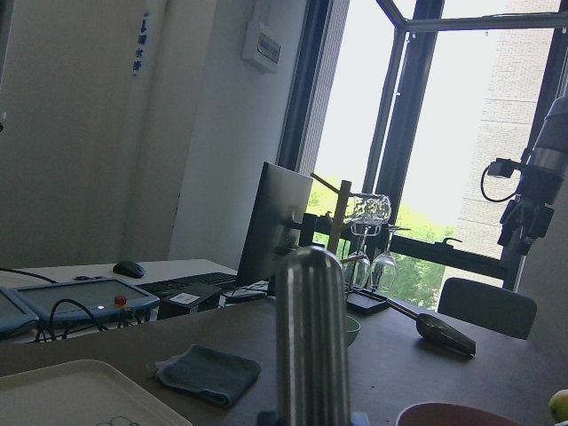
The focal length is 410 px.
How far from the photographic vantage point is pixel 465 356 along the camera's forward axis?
93.4 cm

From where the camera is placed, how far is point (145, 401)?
19.45 inches

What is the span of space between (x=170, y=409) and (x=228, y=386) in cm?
10.1

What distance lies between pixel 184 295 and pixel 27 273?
48.1 cm

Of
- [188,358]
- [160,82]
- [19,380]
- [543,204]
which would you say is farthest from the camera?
[160,82]

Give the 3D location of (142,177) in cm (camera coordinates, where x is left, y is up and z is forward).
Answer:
(87.0, 23.5, 253.1)

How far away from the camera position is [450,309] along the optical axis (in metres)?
2.11

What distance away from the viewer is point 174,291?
121.8 cm

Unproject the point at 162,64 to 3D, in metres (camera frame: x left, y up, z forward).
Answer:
(0.737, 0.916, 2.504)

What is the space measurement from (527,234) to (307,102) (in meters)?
2.53

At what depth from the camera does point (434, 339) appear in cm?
97.1

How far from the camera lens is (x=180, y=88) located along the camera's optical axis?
2.43 meters

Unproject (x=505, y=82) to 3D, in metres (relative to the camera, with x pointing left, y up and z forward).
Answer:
(-1.383, 0.835, 2.578)

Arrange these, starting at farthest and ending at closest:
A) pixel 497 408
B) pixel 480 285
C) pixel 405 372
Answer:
1. pixel 480 285
2. pixel 405 372
3. pixel 497 408

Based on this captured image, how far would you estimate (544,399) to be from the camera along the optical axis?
770 millimetres

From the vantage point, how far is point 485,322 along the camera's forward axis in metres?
2.00

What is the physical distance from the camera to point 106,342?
0.64 metres

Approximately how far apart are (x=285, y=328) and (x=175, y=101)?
2515mm

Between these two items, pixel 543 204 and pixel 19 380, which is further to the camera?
pixel 543 204

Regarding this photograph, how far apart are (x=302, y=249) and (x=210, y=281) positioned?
132.0cm

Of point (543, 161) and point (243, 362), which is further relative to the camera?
point (543, 161)

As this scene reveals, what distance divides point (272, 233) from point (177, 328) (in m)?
0.44
